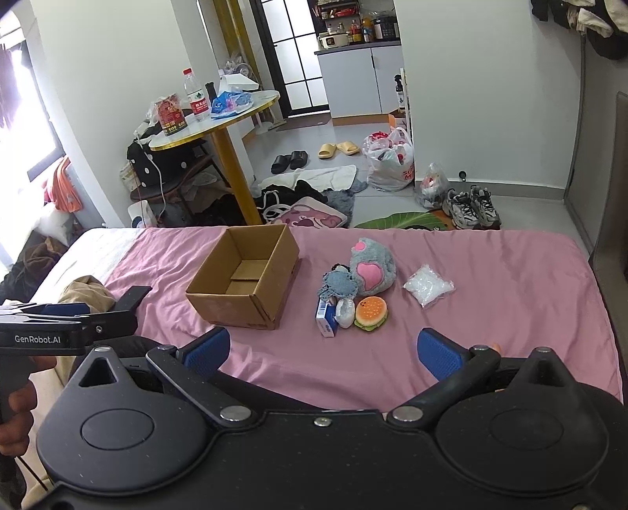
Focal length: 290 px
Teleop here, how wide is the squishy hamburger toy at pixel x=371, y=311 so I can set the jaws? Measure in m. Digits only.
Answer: 0.053
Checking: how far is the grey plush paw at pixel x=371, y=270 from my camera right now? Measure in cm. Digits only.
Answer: 48.4
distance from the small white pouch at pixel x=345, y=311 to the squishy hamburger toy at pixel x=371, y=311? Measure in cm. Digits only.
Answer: 4.1
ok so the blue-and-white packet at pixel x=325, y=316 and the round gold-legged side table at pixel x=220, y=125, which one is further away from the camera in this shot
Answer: round gold-legged side table
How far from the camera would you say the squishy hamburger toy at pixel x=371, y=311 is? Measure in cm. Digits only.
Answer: 46.0
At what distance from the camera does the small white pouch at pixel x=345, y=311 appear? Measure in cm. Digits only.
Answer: 46.4
